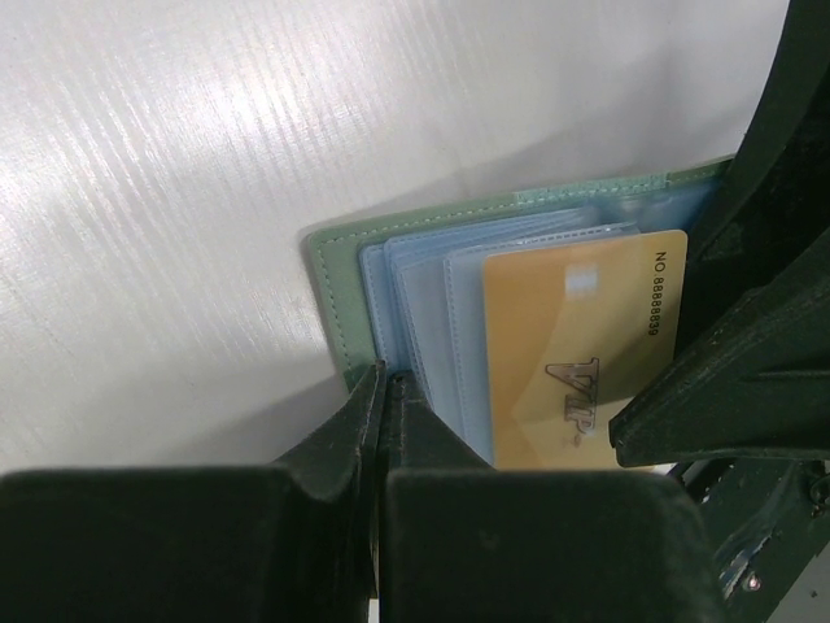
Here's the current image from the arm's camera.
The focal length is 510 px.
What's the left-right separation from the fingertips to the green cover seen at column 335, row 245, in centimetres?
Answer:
Probably 1.6 cm left.
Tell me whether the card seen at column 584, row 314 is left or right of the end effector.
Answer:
From what I can see, right.
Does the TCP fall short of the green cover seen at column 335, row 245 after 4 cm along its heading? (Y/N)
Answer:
N
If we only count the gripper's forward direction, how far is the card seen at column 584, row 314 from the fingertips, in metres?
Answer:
0.005 m ahead.
